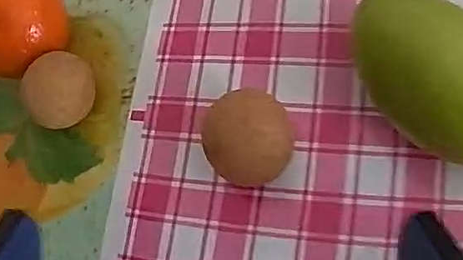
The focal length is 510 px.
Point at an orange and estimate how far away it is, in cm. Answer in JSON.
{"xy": [18, 26], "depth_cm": 16.2}
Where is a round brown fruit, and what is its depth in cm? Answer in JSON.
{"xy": [248, 138], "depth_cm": 13.3}
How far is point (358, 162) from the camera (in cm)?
14.1
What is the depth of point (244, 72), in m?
0.16
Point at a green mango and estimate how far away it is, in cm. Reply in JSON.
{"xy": [440, 76], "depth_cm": 11.2}
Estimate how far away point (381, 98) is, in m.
0.12
